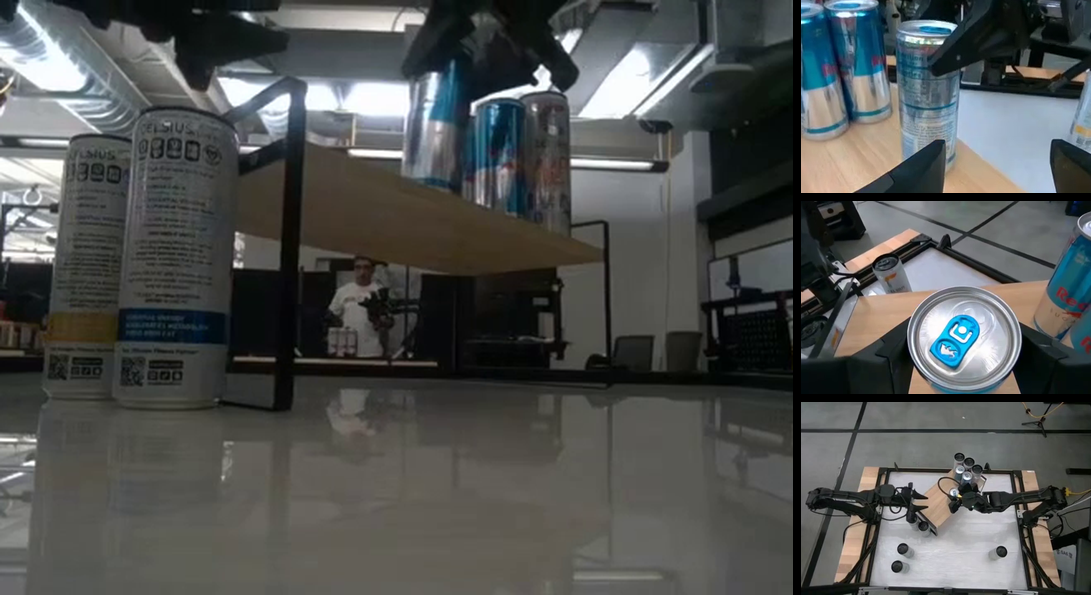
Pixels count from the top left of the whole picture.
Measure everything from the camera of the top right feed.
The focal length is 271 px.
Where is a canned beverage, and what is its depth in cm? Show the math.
Location: (925, 93)
Opposite edges: (898, 95), (958, 95)
Span in pixels = 958 - 898 = 60 px
Real span ≈ 4.8 cm
Distance from the camera = focal length * real span / span in pixels = 271 * 4.8 / 60 = 21.7 cm
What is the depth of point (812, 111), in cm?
27.2
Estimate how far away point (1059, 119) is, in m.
0.61
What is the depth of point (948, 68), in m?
0.19
